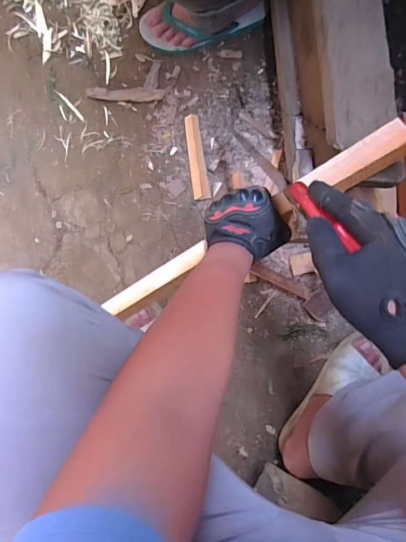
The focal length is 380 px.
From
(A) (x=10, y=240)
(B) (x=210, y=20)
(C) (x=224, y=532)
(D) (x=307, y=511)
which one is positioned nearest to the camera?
(C) (x=224, y=532)

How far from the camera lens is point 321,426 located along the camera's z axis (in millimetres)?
601

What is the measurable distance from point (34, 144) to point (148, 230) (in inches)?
13.04

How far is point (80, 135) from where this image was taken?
0.84m

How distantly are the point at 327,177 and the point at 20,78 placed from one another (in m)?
0.73

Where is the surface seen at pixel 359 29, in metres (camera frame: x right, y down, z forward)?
(0.236, -0.365, 0.575)

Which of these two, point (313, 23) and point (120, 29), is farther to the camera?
point (120, 29)

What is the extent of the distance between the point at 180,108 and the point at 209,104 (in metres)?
0.06

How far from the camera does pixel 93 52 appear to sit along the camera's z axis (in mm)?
838

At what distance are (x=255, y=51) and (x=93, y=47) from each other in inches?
13.94

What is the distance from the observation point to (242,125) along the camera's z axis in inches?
31.62

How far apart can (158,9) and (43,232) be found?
20.67 inches

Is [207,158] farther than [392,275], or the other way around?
[207,158]

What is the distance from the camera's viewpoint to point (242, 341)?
0.76 meters

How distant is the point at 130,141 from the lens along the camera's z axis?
830mm

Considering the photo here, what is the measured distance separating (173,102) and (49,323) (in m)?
0.65

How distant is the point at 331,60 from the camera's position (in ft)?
1.86

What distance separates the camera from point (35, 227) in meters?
0.84

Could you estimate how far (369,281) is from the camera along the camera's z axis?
0.30 metres

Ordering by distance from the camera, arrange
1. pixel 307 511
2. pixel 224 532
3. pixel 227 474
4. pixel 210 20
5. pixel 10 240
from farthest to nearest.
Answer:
pixel 10 240 > pixel 210 20 > pixel 307 511 > pixel 227 474 > pixel 224 532

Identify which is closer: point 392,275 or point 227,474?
point 392,275

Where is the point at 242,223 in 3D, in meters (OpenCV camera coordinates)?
(0.050, -0.060, 0.485)

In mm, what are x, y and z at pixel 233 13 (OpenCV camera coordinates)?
(62, -529, 783)
